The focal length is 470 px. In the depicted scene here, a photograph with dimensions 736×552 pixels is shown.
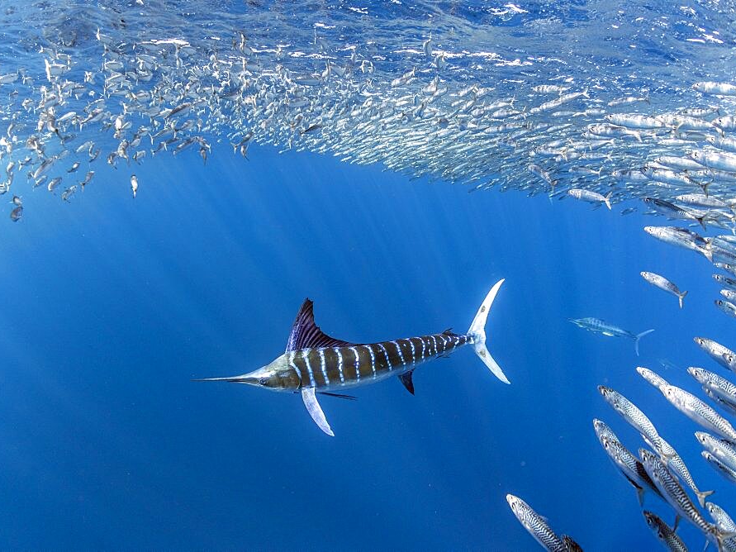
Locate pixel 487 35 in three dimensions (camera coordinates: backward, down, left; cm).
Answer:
(-1006, -508, -252)

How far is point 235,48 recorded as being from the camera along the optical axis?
1157cm

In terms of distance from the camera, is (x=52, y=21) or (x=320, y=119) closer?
(x=52, y=21)

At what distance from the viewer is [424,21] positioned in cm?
976

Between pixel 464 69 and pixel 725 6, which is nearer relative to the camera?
pixel 725 6

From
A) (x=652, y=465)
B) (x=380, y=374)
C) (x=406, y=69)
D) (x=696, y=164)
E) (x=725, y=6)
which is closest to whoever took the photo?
(x=652, y=465)

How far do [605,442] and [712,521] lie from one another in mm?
1731

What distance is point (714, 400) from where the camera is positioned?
4666mm

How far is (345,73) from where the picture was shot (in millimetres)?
12177

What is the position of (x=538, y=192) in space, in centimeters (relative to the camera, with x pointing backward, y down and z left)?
(-2041, -357, -728)

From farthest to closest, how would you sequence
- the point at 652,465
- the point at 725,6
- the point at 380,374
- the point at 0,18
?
1. the point at 0,18
2. the point at 725,6
3. the point at 380,374
4. the point at 652,465

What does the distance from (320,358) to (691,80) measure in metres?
11.3

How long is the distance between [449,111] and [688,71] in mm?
5925

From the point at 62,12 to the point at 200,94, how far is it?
333cm

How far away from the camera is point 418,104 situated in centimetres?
1425

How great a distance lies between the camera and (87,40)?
11.3 metres

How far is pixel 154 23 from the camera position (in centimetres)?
1022

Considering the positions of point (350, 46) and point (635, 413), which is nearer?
point (635, 413)

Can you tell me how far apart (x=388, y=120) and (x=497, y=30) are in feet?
14.0

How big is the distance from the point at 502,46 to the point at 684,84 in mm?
4370

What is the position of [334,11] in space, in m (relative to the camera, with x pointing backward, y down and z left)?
(-9.53, -5.35, 0.69)

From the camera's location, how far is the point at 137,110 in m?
9.81

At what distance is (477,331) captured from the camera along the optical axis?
585 centimetres
